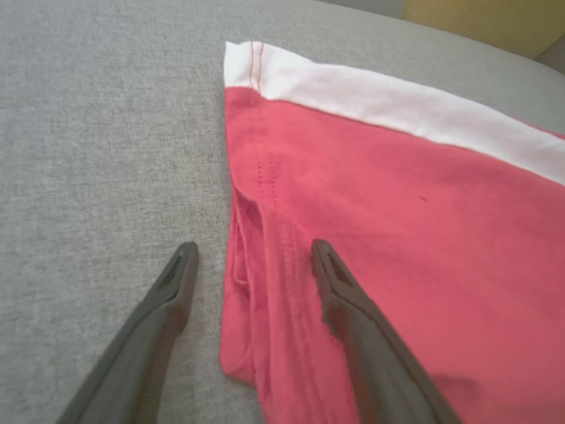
Give the depth of the red cloth at pixel x=406, y=235 relative to the camera. No need to be exact. Reply in plain English. The red cloth at pixel x=406, y=235 has a depth from the camera of 12 cm.
Give the depth of the point at x=2, y=244 relative to the camera. No need to be exact. Reply in plain English. The point at x=2, y=244 has a depth from the camera of 8 cm.
Give the depth of the point at x=271, y=285 relative to the camera. No need to be exact. Reply in plain English. The point at x=271, y=285 has a depth from the camera of 9 cm.
Give the depth of the point at x=239, y=62 relative to the camera. No need to be exact. Reply in plain English. The point at x=239, y=62 has a depth from the camera of 13 cm.
Give the depth of the point at x=539, y=45 relative to the camera. No need to be exact. Reply in plain English. The point at x=539, y=45 has a depth from the camera of 58 cm.
Give the depth of the point at x=225, y=37 relative to the camera. No need to be exact. Reply in plain English. The point at x=225, y=37 has a depth from the camera of 17 cm.
